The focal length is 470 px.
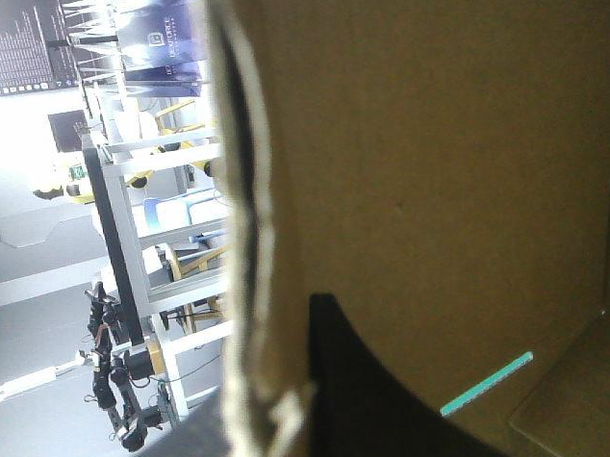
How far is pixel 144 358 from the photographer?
2193mm

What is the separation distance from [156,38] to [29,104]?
2.100 meters

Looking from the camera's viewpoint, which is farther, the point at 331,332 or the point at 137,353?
the point at 137,353

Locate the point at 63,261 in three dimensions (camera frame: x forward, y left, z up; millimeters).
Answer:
(4475, 2258, -303)

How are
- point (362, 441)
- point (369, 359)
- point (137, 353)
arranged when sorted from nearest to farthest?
point (362, 441) → point (369, 359) → point (137, 353)

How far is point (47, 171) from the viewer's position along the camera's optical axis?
3.806 meters

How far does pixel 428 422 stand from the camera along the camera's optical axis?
67 millimetres

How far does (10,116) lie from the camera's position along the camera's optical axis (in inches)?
153.30

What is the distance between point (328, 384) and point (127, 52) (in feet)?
9.115

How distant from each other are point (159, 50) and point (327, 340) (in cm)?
278.4

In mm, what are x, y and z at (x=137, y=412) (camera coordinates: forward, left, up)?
(2373, 816, -892)

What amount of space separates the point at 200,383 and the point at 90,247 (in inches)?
90.14

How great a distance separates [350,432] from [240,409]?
17mm

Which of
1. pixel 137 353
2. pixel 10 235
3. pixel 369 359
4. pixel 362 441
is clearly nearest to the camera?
pixel 362 441

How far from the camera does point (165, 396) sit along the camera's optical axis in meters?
2.371

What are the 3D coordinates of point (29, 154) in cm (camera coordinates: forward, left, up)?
(402.4, 233.7, 63.1)

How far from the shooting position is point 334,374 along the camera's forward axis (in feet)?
0.269

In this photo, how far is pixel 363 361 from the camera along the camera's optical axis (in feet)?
0.283

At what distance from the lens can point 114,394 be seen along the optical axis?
2.310 m

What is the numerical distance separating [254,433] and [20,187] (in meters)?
4.711

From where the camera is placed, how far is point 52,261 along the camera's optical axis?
443.7cm
